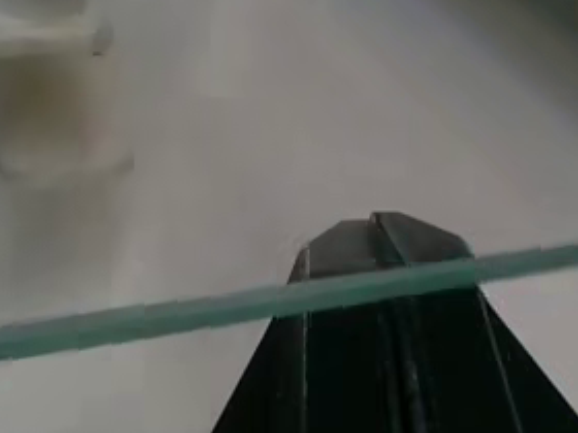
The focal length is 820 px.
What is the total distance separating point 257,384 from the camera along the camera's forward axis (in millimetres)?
70

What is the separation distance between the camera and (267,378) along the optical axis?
0.228 feet

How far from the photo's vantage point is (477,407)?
2.49 inches

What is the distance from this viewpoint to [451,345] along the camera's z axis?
67 mm

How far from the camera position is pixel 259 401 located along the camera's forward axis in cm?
6.8

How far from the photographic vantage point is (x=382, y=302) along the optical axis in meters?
0.072

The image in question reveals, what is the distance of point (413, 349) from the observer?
67 millimetres
